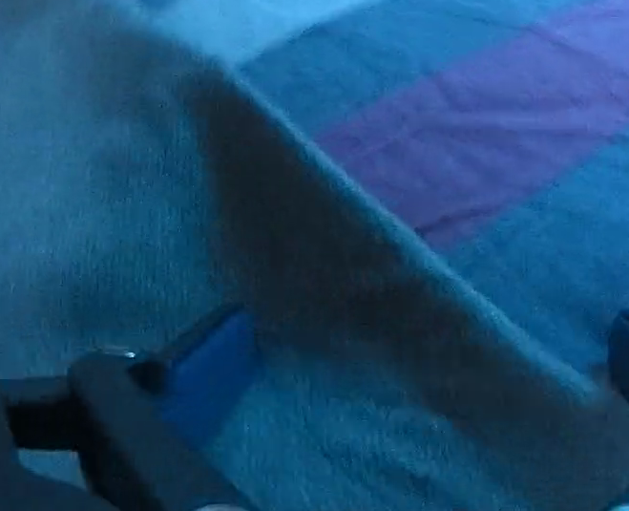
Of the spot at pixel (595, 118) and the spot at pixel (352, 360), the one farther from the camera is the spot at pixel (595, 118).
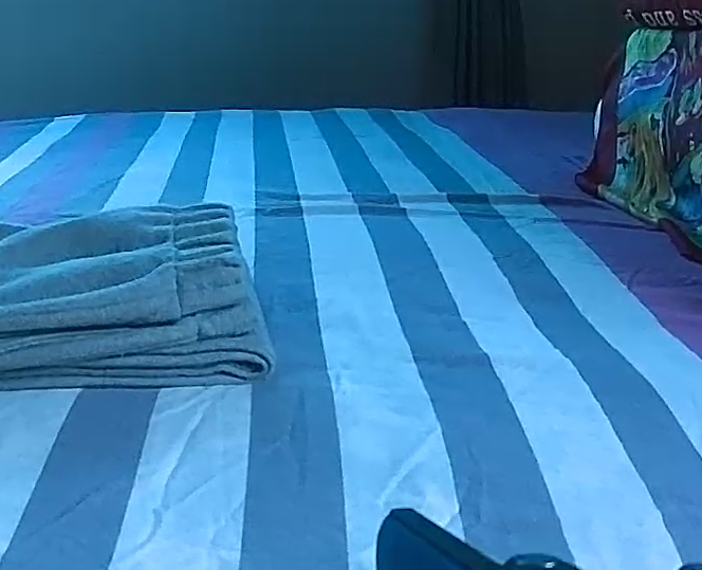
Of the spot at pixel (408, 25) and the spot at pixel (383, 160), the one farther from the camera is the spot at pixel (408, 25).
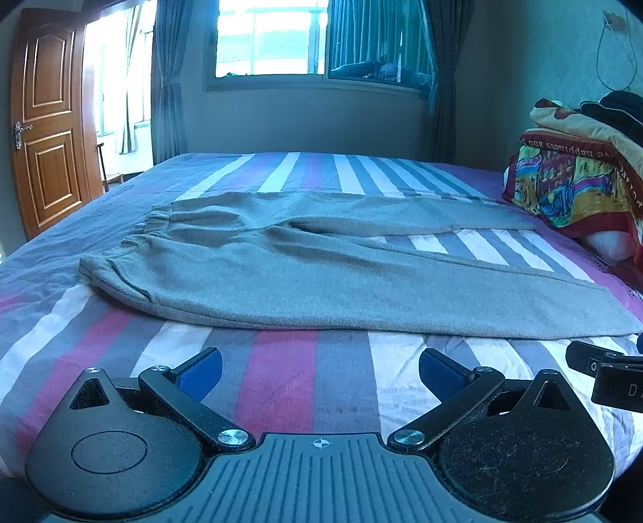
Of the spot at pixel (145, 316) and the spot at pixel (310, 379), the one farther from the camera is the spot at pixel (145, 316).
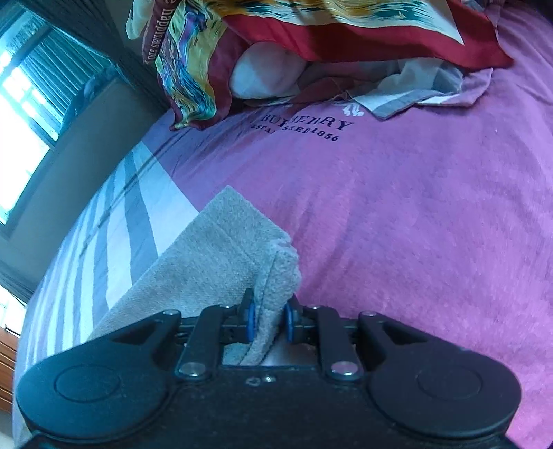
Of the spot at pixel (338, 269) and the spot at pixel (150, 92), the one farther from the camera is the spot at pixel (150, 92).
